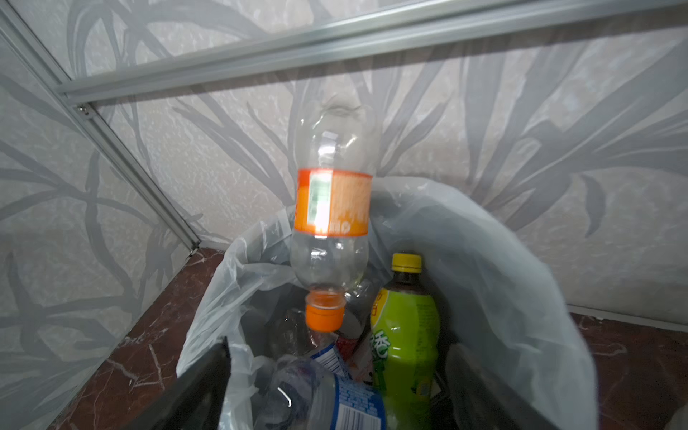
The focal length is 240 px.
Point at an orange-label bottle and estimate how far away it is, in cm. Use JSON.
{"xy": [333, 194], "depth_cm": 15.8}
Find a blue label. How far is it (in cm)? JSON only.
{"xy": [359, 408], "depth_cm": 17.4}
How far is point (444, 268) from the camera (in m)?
0.224
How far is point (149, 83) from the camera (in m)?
0.349
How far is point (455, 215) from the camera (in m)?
0.192
